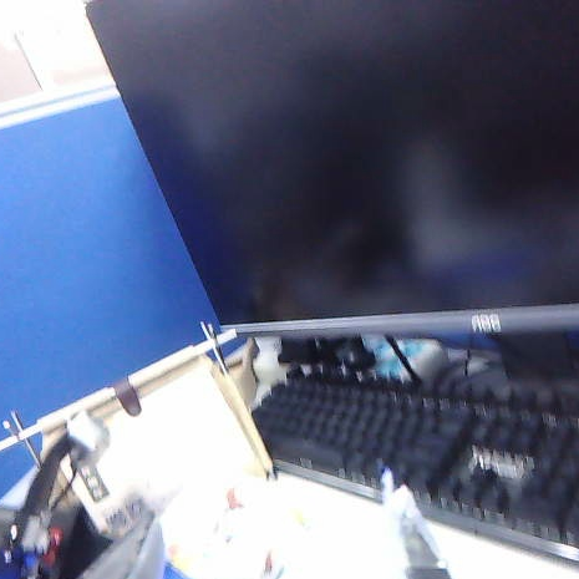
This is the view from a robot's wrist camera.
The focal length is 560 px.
> From the jaws, how far left or right is the black keyboard at x=471, y=453?
A. right 12.1cm
B. left 12.1cm
A. right 12.1cm
> Along the viewing direction, how far away is the black keyboard at x=471, y=453?
A. 21.7cm
B. 47.2cm
B. 47.2cm
